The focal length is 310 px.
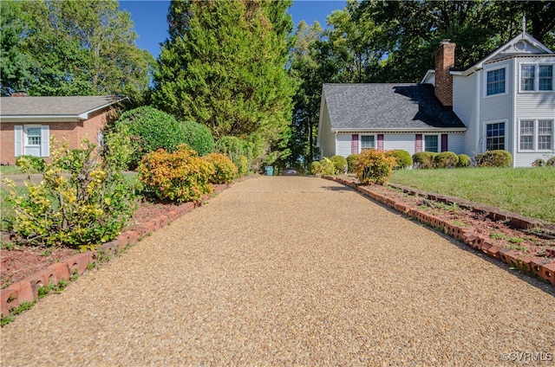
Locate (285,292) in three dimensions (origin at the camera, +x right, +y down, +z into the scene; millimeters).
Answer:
(73, 967, 2754)

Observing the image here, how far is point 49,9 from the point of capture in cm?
3030

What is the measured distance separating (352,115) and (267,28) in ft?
24.7

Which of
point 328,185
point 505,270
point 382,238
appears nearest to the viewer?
point 505,270

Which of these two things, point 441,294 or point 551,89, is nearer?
point 441,294

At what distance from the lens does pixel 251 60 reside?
17.5 metres

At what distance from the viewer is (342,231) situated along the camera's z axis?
4.80 meters

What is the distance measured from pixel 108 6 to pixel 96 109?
68.6ft

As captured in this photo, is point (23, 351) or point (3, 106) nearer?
point (23, 351)

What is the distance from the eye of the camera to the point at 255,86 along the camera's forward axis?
674 inches

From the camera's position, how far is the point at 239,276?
3102mm

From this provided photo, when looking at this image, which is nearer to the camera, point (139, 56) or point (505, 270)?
point (505, 270)

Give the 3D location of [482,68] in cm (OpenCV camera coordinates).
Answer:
(1093, -612, 1652)

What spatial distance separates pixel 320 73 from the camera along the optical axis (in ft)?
100

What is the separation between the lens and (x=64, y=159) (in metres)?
3.50

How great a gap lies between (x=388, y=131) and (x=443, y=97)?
480 cm

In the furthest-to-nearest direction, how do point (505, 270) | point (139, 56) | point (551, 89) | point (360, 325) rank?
point (139, 56) > point (551, 89) > point (505, 270) > point (360, 325)

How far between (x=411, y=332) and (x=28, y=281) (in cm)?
295

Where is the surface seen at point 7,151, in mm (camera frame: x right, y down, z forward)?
(-14895, -1745, 17094)

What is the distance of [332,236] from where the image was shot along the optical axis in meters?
4.51

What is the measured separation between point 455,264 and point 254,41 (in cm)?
1714

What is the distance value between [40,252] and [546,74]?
2111 cm

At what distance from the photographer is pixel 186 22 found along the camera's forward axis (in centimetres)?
1983
